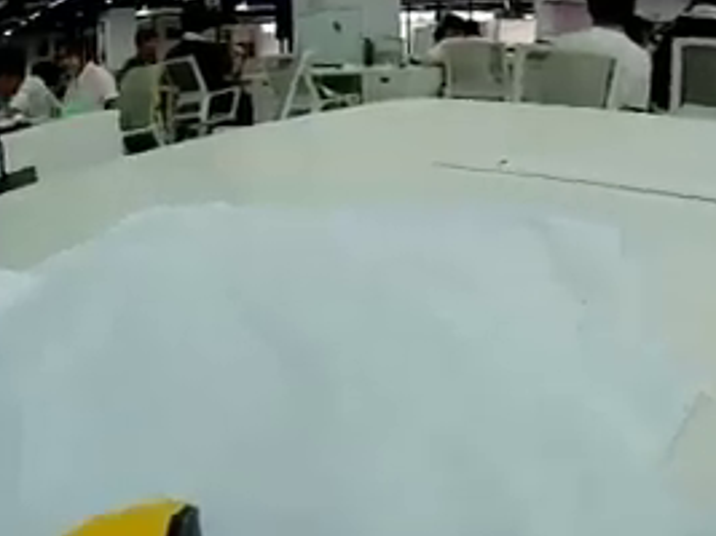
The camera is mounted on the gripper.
Question: Which of the spot at (392,113) and the spot at (564,320) is the camera farther from?
a: the spot at (564,320)
b: the spot at (392,113)
Answer: b

Question: how far away is the spot at (395,22) from the camera in this shot
a: 562.2 cm
b: 274.3 cm
Answer: a

Question: What's the depth of the spot at (215,4) in this frame?
a: 237.1 cm
b: 500.4 cm
c: 1056.1 cm
Answer: b

Question: Based on this photo, what's the distance between the spot at (392,113) and the spot at (30,296)?
a: 42.7 cm
b: 76.1 cm
Answer: b

Question: Distance between the spot at (561,336) and the spot at (564,320) please
a: 5.0 cm
b: 2.5 cm
c: 10.1 cm
d: 1.2 cm
Answer: d

